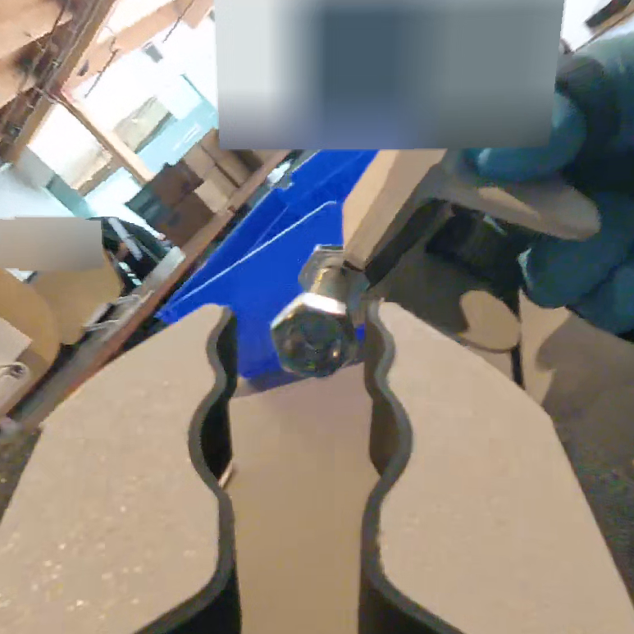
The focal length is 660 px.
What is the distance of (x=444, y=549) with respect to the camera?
73 millimetres

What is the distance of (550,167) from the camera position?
18.3 cm

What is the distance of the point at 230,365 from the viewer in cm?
12.0

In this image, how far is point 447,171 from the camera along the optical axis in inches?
6.95

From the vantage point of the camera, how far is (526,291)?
232 millimetres

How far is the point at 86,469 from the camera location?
8.3cm

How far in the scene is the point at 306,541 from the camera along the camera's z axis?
33.2 centimetres

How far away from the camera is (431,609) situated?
0.066 m
